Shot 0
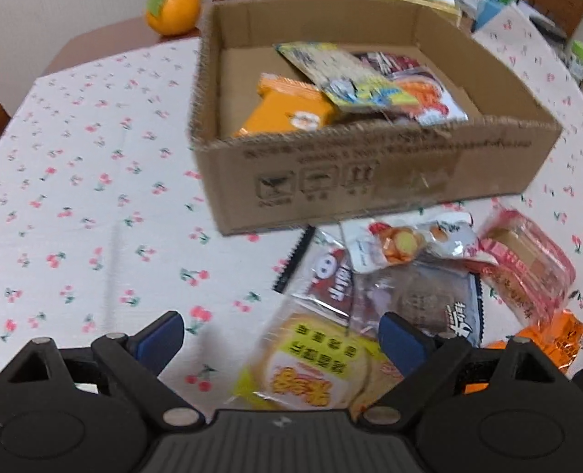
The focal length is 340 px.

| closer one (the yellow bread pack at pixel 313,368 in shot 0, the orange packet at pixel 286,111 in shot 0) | the yellow bread pack |
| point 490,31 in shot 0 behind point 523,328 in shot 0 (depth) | 8.7 in |
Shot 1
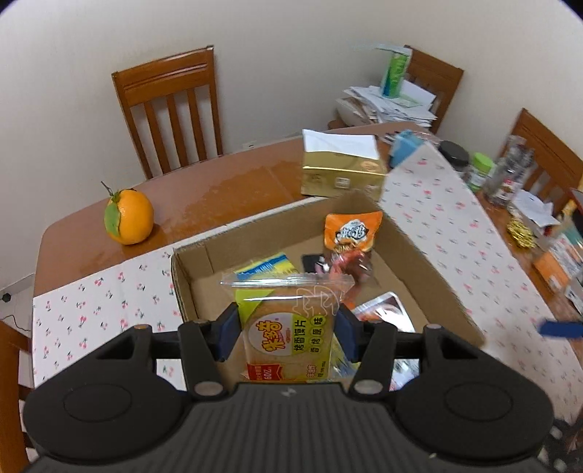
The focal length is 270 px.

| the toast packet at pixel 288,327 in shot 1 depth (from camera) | 5.6 in |
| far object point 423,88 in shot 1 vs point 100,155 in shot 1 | point 423,88 in shot 1 |
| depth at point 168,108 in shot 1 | 34.2 in |
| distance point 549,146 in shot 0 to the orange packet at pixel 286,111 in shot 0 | 7.8 in |
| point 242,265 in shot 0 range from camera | 8.2 in |
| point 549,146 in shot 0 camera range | 7.6 in |
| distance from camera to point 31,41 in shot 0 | 34.8 in |
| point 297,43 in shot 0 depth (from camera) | 13.2 in |
